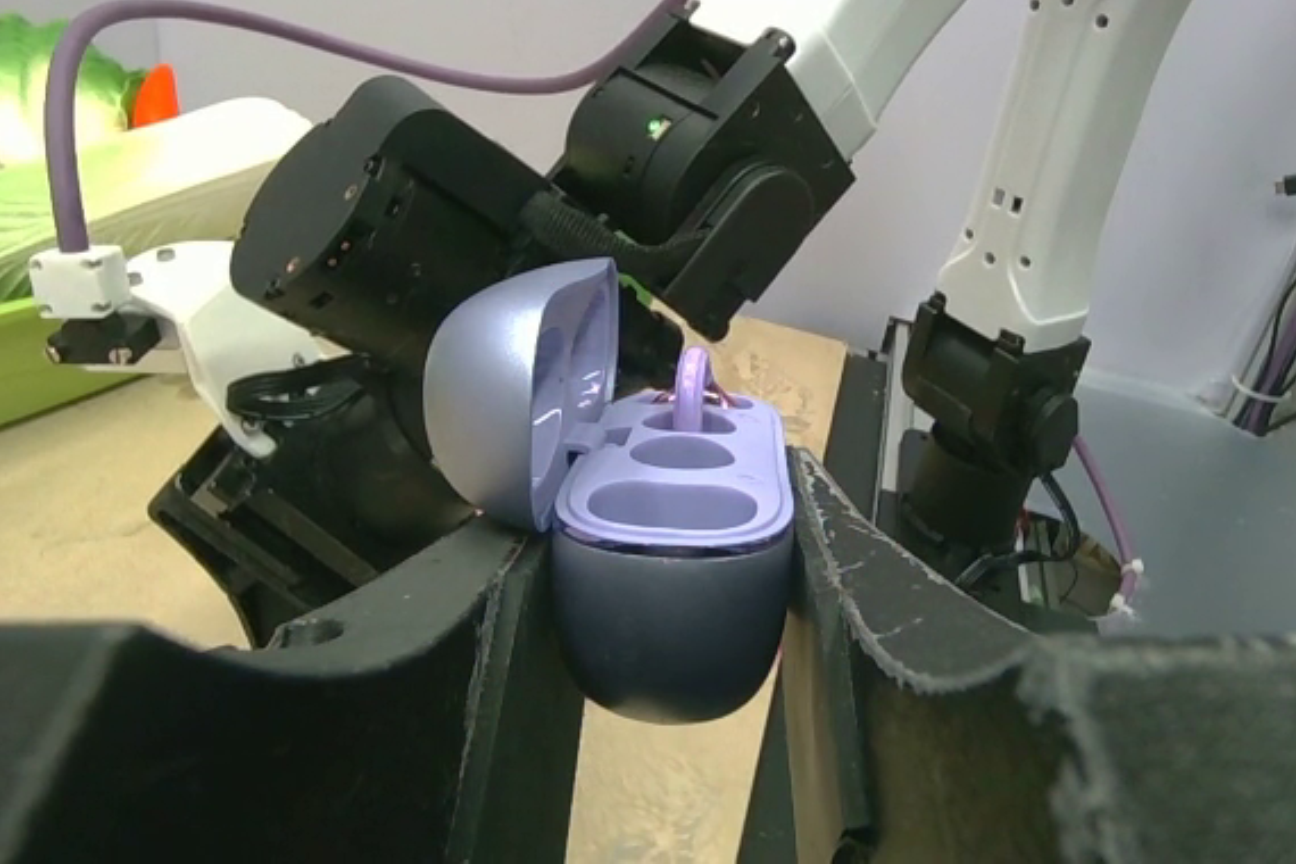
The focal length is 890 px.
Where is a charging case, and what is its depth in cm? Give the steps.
Location: (669, 524)
Opposite edges: (505, 281), (763, 681)
Size in pixels = √((763 − 505)² + (681 − 281)²) = 476 px
Physical size ≈ 6.0 cm
Distance = focal length × physical size ÷ size in pixels = 890 × 6.0 ÷ 476 = 11.2 cm
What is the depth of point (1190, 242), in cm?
70.8
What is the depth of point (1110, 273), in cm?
73.1
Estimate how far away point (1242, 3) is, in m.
0.634
